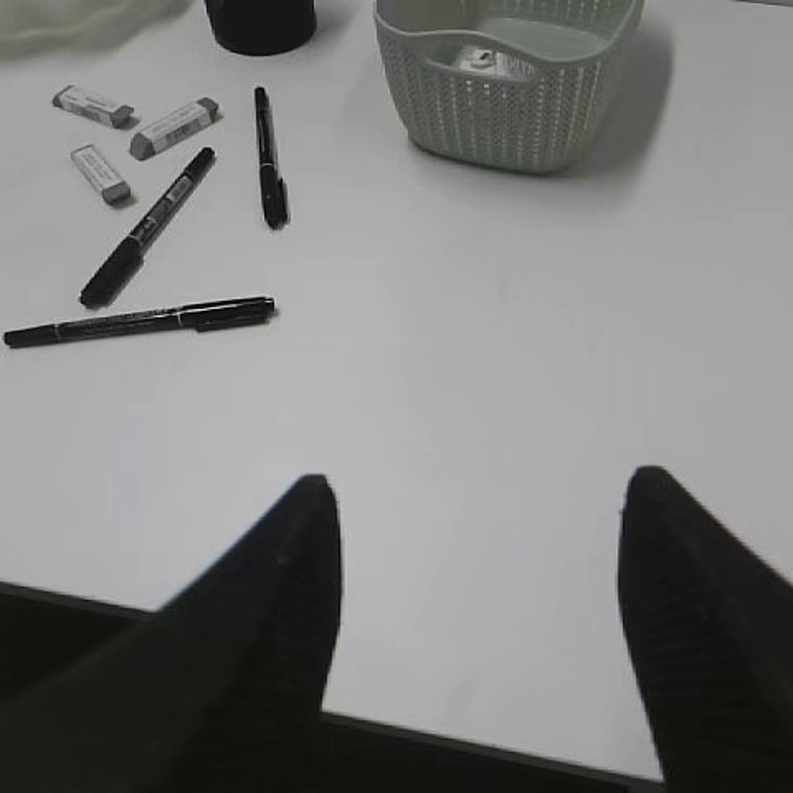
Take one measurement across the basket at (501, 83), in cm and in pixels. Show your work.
Physical span ≈ 13.6 cm
Opposite edges: (390, 86), (617, 86)
Apparent span = 617 − 390 = 227 px
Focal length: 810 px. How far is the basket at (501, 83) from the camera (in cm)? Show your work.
Depth = focal length × physical span / apparent span = 810 × 13.6 / 227 = 48.5 cm
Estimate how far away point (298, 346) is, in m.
0.43
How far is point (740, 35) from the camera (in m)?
0.62
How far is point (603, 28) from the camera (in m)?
0.61
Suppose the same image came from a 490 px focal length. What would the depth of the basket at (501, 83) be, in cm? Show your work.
Depth = focal length × physical span / apparent span = 490 × 13.6 / 227 = 29.4 cm
